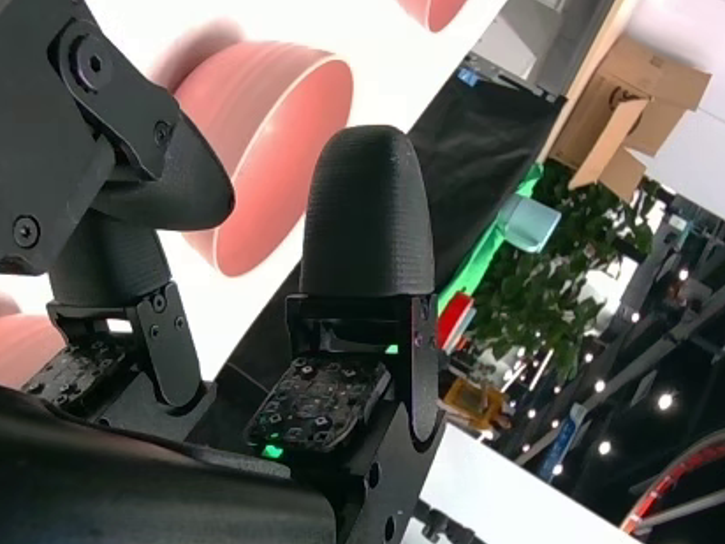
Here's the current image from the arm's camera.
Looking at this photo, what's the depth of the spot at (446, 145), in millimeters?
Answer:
about 1126 mm
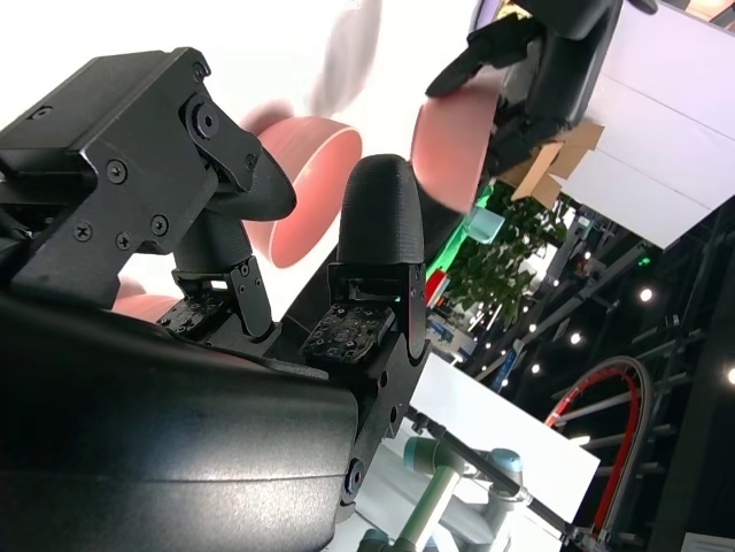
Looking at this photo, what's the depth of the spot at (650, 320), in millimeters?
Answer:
about 4651 mm
